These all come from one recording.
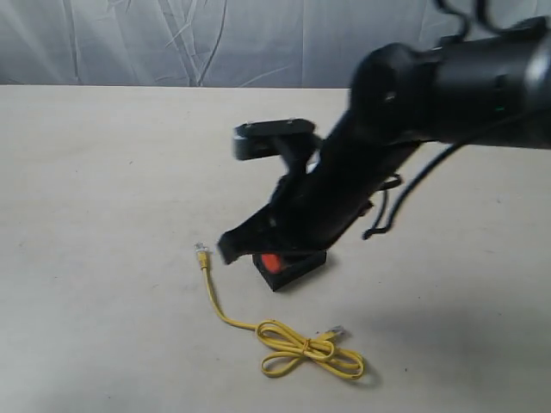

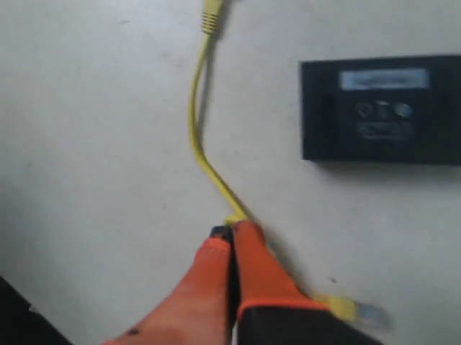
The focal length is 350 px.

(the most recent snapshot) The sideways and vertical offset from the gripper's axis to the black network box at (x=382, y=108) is 77 millimeters right and 34 millimeters up.
